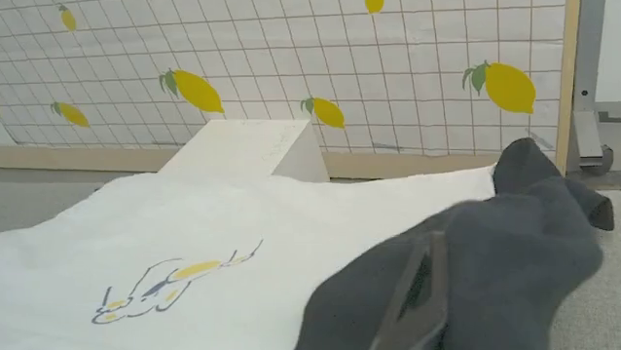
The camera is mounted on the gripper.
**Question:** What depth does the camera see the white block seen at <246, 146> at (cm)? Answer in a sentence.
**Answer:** Relative to the camera, the white block seen at <246, 146> sits at a depth of 91.1 cm.

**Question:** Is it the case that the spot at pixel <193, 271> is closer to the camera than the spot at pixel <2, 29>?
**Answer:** Yes.

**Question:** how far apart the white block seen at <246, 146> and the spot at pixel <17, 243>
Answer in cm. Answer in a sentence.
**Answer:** In the real scene, the white block seen at <246, 146> and the spot at pixel <17, 243> are separated by 58.7 cm, point to point.

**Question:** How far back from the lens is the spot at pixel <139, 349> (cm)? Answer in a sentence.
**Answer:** Along the camera's viewing axis, the spot at pixel <139, 349> is 24.5 cm out.

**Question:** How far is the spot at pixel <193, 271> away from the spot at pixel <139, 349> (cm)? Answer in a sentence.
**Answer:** The spot at pixel <193, 271> and the spot at pixel <139, 349> are 4.8 cm apart.

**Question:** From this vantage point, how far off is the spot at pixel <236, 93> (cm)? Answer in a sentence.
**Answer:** From the lens, the spot at pixel <236, 93> is about 95.9 cm away.

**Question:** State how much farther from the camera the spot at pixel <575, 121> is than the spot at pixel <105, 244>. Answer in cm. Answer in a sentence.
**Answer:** From the camera, the spot at pixel <575, 121> is more distant than the spot at pixel <105, 244> by 50.8 cm.

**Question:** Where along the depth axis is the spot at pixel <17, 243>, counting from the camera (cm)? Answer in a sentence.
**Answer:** Measured from the camera, the spot at pixel <17, 243> is 33.5 cm away.

